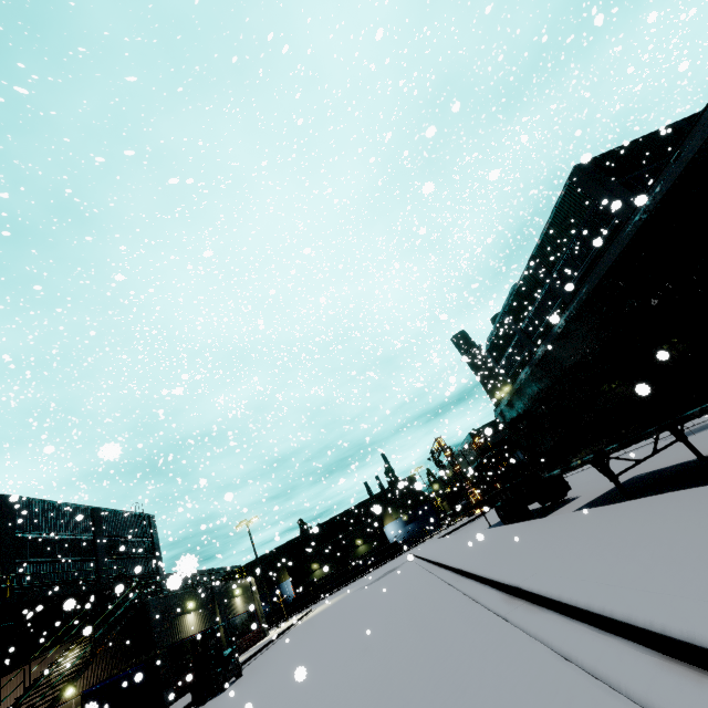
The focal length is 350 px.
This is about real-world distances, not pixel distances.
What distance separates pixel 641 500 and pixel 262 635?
35774 mm

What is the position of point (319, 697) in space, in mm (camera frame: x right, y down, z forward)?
(-629, 6205, 6395)

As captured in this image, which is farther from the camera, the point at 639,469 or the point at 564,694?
the point at 639,469

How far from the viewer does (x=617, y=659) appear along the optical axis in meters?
2.72

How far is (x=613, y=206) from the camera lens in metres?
5.78

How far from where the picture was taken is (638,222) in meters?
5.27

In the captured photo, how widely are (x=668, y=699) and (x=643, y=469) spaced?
13169mm

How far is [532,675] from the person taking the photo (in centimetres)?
331

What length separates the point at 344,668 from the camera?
7.34 m

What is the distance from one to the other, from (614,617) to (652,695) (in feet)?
2.48

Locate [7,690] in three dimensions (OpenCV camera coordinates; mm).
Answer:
(-17849, 17336, 18219)

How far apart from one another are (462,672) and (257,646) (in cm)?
2794

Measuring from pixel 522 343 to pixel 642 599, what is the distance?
122 feet

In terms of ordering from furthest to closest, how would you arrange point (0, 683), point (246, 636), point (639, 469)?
point (246, 636)
point (0, 683)
point (639, 469)

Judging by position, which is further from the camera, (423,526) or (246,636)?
(423,526)

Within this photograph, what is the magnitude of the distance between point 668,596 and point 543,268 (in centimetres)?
3071

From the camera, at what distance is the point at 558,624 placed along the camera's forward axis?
12.5 feet

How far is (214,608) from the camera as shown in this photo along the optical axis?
84.0 ft

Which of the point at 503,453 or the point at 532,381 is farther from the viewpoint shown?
the point at 503,453

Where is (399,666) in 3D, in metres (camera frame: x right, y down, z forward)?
(0.73, 4.95, 5.61)

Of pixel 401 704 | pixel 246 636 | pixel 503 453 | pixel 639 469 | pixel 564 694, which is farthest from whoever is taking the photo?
pixel 503 453

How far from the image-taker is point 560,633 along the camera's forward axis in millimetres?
3588

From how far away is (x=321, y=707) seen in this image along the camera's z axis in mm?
5781
